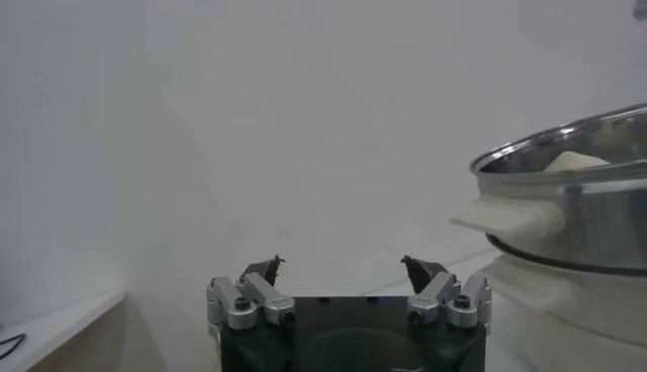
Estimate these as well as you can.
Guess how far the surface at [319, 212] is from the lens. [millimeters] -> 637mm
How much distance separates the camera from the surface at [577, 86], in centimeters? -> 61.6cm
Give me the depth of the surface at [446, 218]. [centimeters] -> 64.6cm
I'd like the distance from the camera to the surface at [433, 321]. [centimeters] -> 15.1cm
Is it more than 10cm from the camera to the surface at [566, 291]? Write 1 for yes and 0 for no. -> 1
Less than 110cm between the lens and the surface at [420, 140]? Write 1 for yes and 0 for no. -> 1
